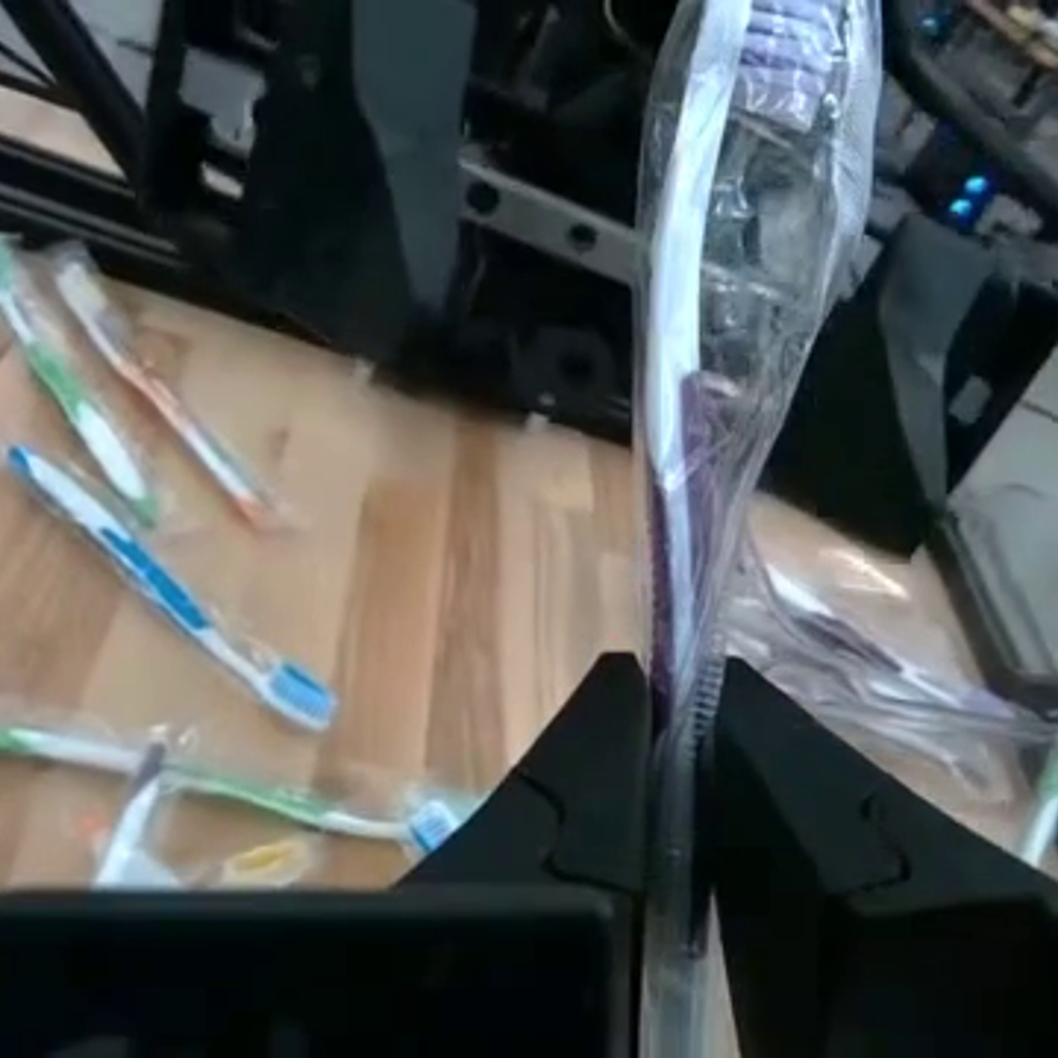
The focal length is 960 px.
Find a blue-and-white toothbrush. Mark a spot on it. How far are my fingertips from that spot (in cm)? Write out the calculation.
Where the fingertips would meet: pixel (674, 695), depth ≈ 10.9 cm
Blue-and-white toothbrush: pixel (283, 686), depth ≈ 38.2 cm
Forward = object depth - fingertip depth = 38.2 - 10.9 = 27.3 cm
Right of the fingertips ≈ -13.0 cm
Down from the fingertips ≈ 4.3 cm
Total distance = sqrt(forward^2 + right^2 + down^2) = sqrt(27.3^2 + (-13.0)^2 + 4.3^2) = 30.5 cm
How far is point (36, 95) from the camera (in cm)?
59.4
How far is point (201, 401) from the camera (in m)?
0.48
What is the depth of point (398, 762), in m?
0.39
